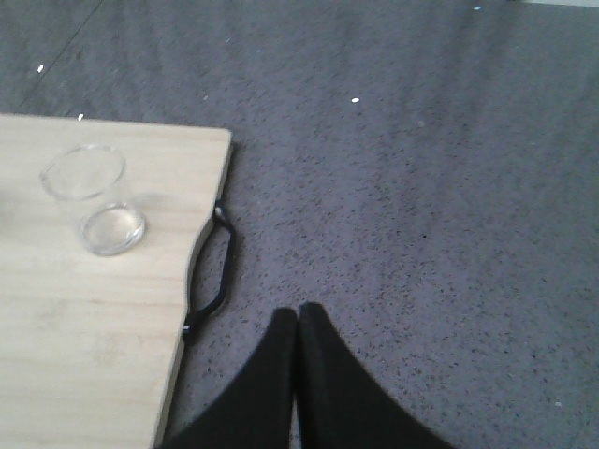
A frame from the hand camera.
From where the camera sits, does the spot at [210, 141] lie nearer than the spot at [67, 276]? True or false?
false
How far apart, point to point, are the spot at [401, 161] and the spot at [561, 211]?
approximately 13.6 cm
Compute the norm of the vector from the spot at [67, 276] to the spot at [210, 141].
approximately 15.7 cm
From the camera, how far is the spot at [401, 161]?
approximately 41.3 cm
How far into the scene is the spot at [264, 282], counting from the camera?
approximately 32.5 cm
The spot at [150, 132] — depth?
approximately 40.2 cm
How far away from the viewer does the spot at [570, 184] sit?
approximately 40.0 cm
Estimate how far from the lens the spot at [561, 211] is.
approximately 37.9 cm
